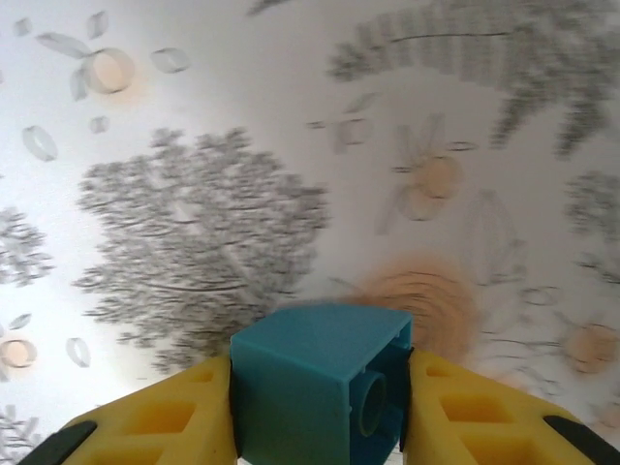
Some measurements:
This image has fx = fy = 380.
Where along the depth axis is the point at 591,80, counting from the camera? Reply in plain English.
The point at 591,80 sits about 0.096 meters away.
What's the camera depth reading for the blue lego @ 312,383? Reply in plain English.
Maybe 0.073 meters.
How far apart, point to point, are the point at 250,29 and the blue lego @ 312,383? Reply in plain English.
Roughly 0.077 meters.
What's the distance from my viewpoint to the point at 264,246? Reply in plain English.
I'd say 0.095 meters.
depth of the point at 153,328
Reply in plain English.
0.095 meters.
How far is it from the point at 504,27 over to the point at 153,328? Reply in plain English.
Roughly 0.115 meters in a straight line.
